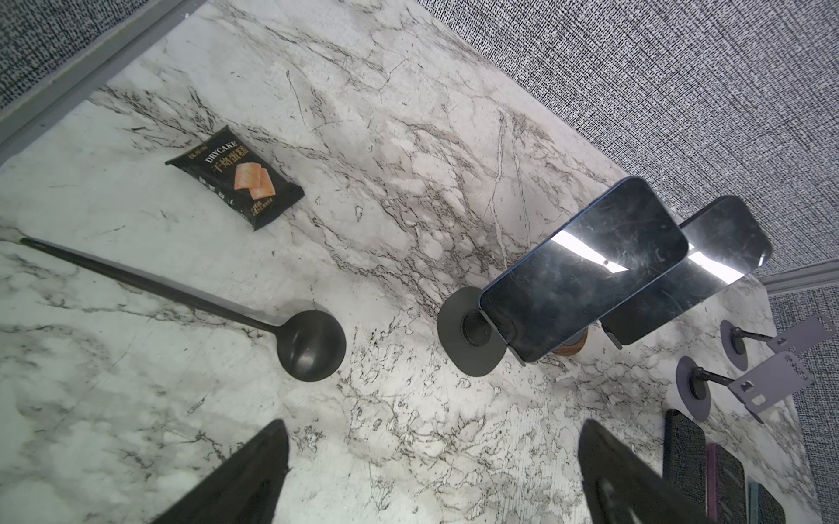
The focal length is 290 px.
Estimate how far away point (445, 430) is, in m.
0.256
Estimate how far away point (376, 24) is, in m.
0.363
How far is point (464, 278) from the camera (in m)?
0.312
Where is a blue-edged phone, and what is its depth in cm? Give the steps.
Position in the image: (622, 243)
Edges: (554, 232), (611, 309)
Span in the image = √((611 − 554)² + (309 − 232)²) = 96 px
Physical span ≈ 6.8 cm
Depth = focal length × physical span / span in the image = 290 × 6.8 / 96 = 20.5 cm
